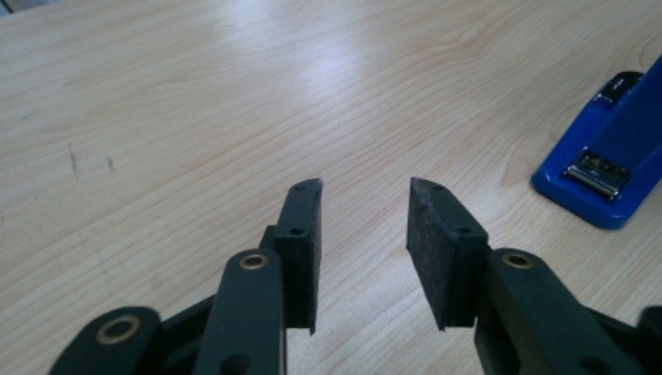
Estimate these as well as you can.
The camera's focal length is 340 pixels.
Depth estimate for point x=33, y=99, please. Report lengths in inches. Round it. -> 11 in
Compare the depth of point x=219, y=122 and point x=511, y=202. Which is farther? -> Point x=219, y=122
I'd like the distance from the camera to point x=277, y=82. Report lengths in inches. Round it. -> 11 in
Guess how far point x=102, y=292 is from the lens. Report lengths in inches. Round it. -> 7 in
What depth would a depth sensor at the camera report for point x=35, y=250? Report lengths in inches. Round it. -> 7 in
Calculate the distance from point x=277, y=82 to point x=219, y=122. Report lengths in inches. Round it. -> 2 in
